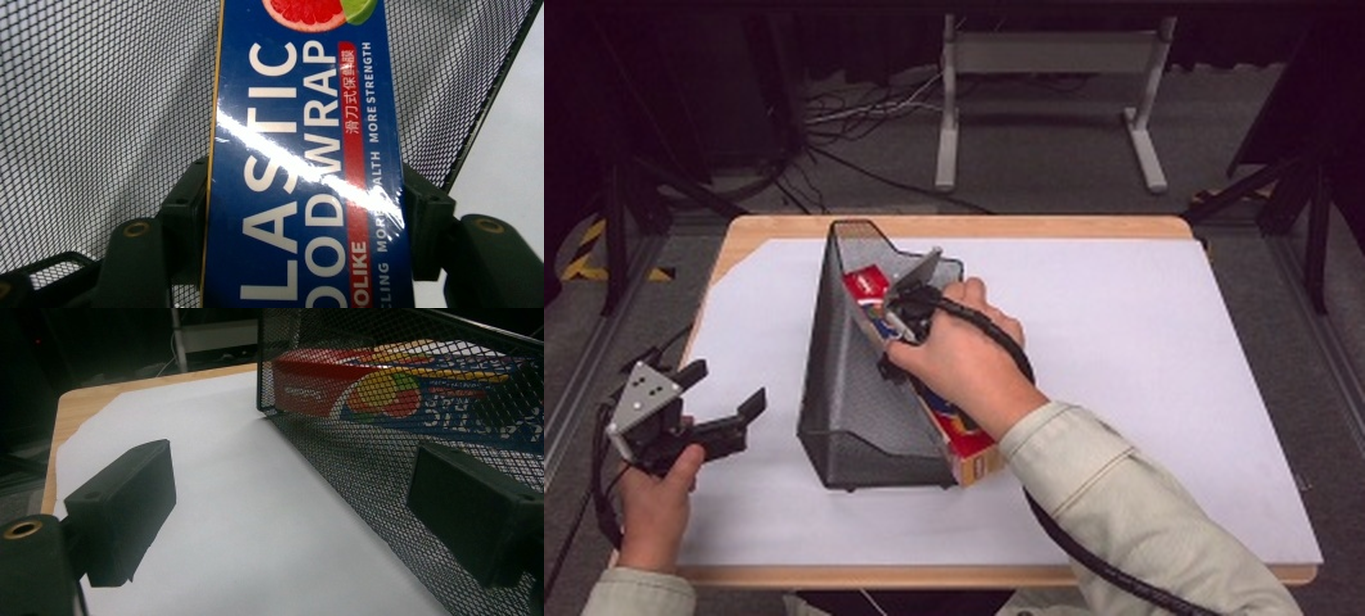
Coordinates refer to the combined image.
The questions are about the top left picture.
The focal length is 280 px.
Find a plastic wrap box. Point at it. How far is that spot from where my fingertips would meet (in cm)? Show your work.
Where the fingertips would meet: at (293, 170), depth ~ 11.2 cm
Plastic wrap box: at (308, 167), depth ~ 7.6 cm
Forward = object depth - fingertip depth = 7.6 - 11.2 = -3.6 cm
Right of the fingertips ~ 0.1 cm
Down from the fingertips ~ -0.3 cm
Distance = sqrt(forward**2 + right**2 + down**2) = sqrt((-3.6)**2 + 0.1**2 + (-0.3)**2) = 3.6 cm
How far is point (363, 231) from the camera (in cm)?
7.1
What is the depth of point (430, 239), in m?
0.070
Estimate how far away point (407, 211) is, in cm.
7.3
